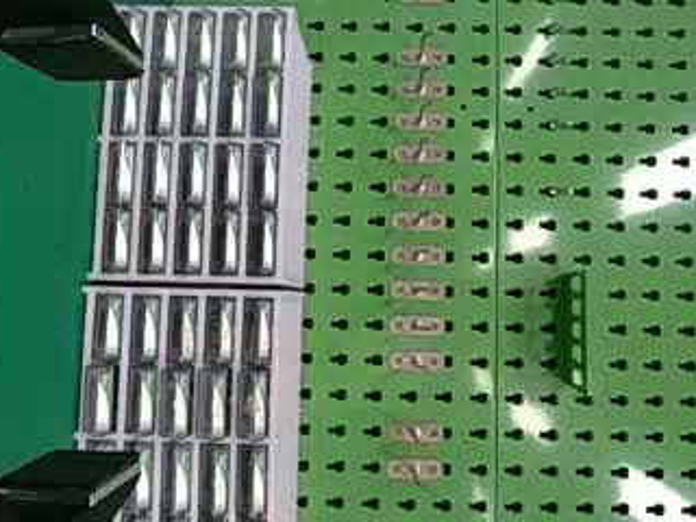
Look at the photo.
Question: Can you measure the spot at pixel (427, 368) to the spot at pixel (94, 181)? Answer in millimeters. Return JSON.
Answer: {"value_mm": 481}

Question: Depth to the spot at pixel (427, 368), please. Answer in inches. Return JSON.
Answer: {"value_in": 25.8}

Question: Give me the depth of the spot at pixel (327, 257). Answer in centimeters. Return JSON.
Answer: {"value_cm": 68.2}

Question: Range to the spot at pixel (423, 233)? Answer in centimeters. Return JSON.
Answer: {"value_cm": 67.5}

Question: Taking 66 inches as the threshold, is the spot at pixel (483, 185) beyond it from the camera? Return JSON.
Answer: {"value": false}

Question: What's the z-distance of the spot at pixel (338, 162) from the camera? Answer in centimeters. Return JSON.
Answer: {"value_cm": 69.4}

